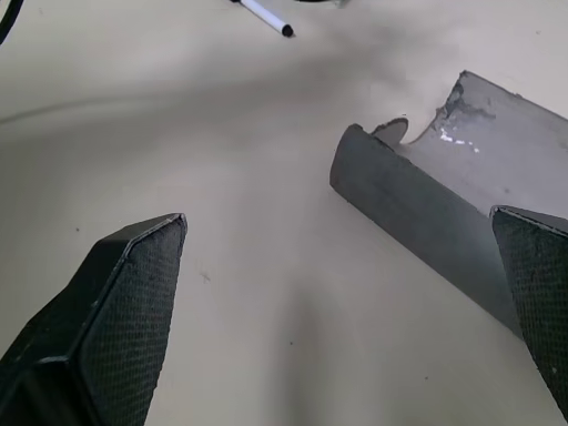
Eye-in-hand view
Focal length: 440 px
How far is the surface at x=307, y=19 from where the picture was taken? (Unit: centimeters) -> 36.8
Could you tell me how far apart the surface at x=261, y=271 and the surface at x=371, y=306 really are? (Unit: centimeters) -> 4.8
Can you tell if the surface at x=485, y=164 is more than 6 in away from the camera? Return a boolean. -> True
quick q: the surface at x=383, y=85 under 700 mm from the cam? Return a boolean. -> True
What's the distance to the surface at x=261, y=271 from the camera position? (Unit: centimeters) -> 18.6
